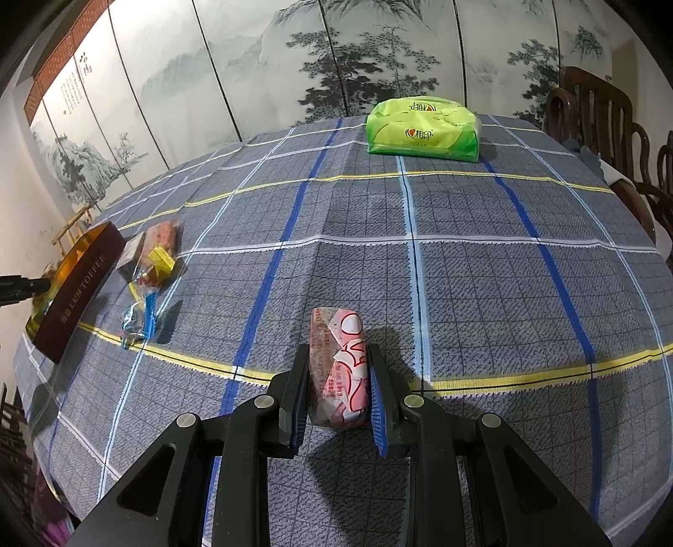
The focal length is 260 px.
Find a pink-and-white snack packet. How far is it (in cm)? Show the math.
Position in the image: (340, 373)
Endpoints: (309, 368), (367, 368)
Apparent size = 367 − 309 = 58 px
Actual size ≈ 2.3 cm
Depth = focal length × actual size ÷ apparent size = 260 × 2.3 ÷ 58 = 10.3 cm
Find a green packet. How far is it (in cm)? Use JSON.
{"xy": [410, 126], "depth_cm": 24.6}
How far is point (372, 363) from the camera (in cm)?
9.9
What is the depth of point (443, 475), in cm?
4.5
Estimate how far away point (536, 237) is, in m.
0.158
